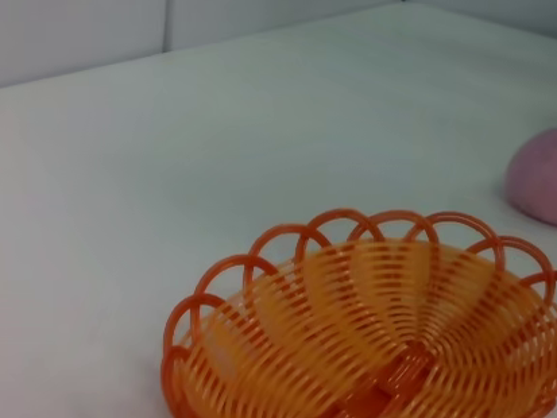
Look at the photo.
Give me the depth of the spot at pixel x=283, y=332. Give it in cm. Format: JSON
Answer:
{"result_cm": 30.5}
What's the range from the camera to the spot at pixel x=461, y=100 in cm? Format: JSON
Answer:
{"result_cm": 61.8}
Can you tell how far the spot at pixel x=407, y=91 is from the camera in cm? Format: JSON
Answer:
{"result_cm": 62.2}
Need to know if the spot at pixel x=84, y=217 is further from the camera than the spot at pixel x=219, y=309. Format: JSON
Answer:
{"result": true}
